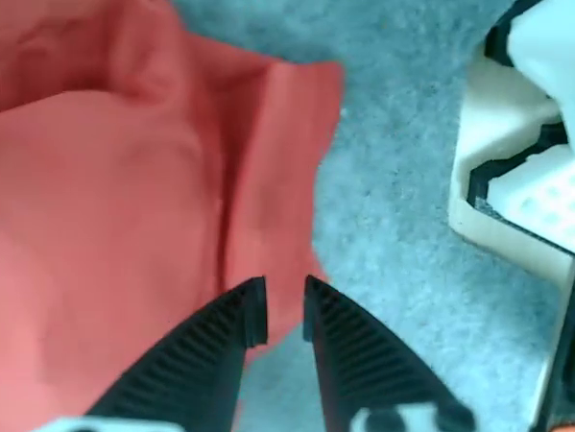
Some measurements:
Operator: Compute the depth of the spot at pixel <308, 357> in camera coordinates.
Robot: about 20.7 cm
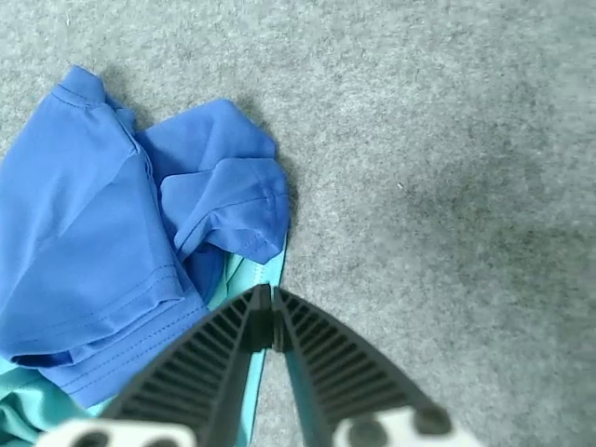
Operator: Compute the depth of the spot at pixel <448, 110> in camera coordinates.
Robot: about 18.2 cm
